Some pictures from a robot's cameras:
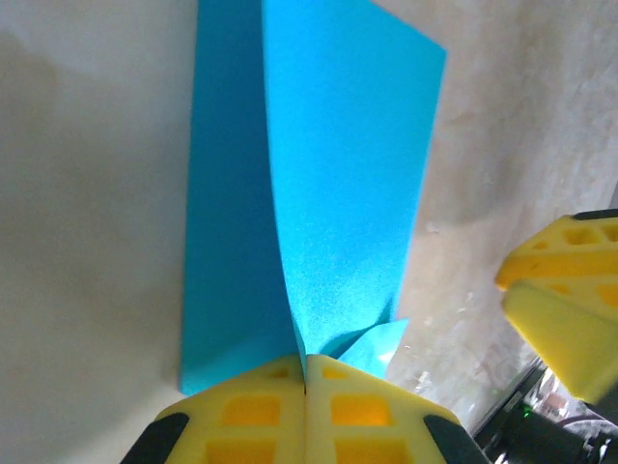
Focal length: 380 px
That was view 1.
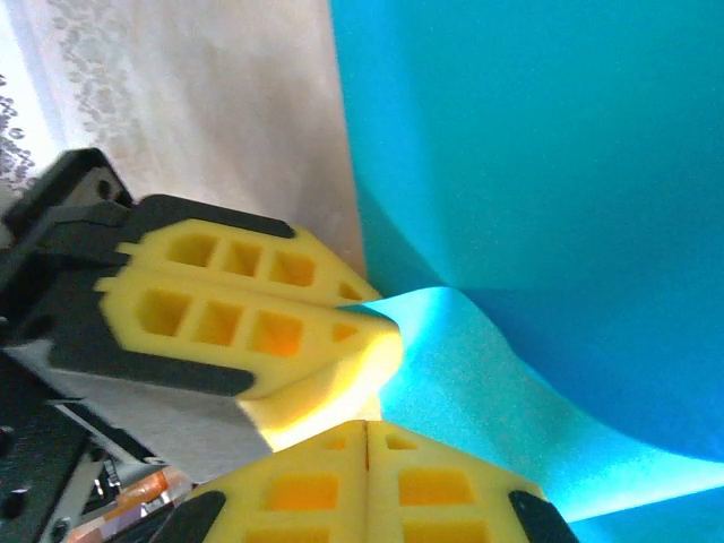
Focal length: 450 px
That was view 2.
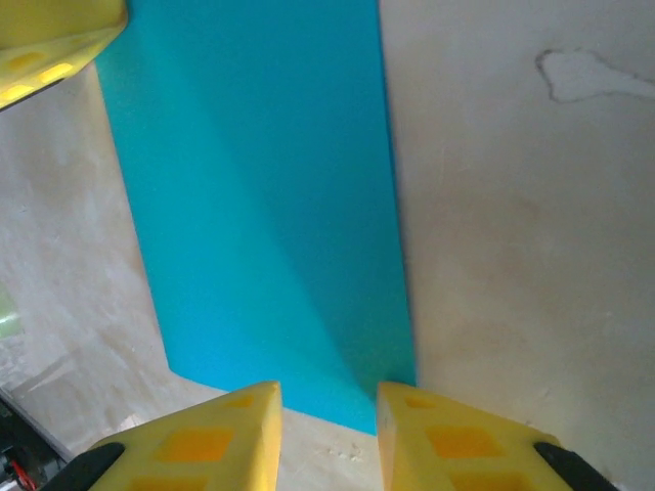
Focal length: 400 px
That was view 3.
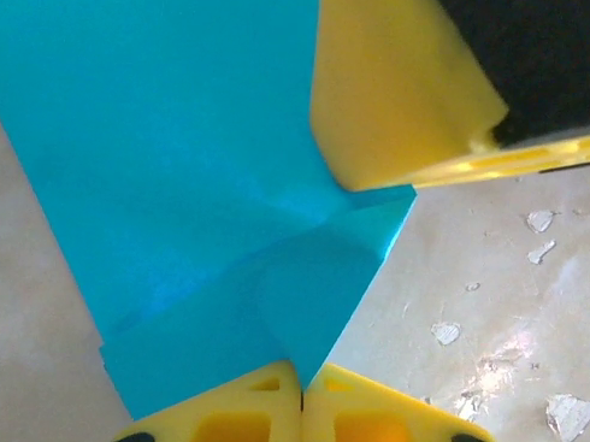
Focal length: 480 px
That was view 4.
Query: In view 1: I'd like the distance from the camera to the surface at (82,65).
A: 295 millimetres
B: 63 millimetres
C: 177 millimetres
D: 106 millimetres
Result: B: 63 millimetres
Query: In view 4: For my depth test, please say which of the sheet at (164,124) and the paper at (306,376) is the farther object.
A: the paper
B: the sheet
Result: B: the sheet
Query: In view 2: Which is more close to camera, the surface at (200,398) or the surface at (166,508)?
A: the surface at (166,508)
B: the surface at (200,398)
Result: B: the surface at (200,398)
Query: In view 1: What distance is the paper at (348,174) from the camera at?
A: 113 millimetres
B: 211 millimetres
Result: A: 113 millimetres
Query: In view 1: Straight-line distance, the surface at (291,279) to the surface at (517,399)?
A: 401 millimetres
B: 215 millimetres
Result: A: 401 millimetres
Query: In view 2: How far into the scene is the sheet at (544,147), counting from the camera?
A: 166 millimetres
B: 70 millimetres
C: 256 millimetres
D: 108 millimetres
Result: B: 70 millimetres
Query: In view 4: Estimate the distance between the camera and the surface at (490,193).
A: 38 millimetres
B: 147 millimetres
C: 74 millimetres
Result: B: 147 millimetres
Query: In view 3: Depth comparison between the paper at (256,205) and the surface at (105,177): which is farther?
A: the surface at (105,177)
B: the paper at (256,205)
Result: A: the surface at (105,177)
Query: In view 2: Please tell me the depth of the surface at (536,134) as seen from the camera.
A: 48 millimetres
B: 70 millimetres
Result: B: 70 millimetres
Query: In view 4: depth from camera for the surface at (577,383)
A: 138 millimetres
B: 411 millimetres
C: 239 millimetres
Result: A: 138 millimetres
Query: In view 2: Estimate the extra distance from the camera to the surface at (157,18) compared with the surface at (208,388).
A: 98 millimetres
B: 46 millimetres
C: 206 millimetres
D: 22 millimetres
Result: A: 98 millimetres
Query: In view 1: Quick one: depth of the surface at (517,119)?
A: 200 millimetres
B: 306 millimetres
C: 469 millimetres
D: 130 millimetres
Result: A: 200 millimetres
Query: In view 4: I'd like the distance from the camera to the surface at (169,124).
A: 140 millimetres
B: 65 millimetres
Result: A: 140 millimetres
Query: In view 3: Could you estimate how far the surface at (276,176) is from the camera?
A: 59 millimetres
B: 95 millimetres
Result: B: 95 millimetres
